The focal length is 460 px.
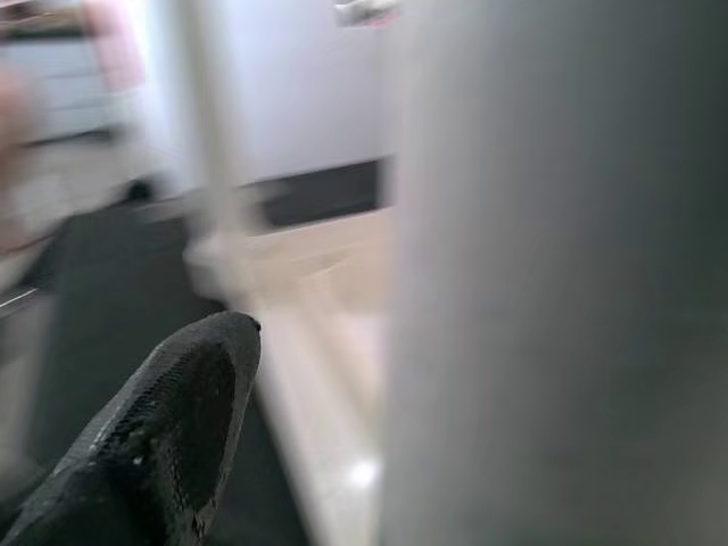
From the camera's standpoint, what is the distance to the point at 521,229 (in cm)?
10.3

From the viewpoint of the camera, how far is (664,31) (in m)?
0.08

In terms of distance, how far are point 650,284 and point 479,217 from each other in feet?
0.12

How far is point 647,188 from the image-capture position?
8.8 cm

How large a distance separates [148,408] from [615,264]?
0.295 ft

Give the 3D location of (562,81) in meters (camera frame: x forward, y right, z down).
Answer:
(0.092, 0.040, -0.038)

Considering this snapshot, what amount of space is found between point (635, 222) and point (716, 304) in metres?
0.02

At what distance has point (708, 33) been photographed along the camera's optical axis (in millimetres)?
81

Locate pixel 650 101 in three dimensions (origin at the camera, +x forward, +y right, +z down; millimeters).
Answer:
(86, 54, -31)

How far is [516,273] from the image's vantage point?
10.6cm

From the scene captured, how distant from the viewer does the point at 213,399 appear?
0.249ft

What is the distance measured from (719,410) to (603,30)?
0.268 feet

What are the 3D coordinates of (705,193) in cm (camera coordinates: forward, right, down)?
(8.5, 6.4, -1.4)

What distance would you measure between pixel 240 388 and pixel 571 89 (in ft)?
0.28

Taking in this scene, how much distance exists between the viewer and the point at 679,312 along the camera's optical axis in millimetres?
93

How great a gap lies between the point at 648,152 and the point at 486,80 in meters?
0.04

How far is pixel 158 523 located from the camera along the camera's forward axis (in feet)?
0.20

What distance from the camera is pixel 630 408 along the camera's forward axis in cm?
10.3
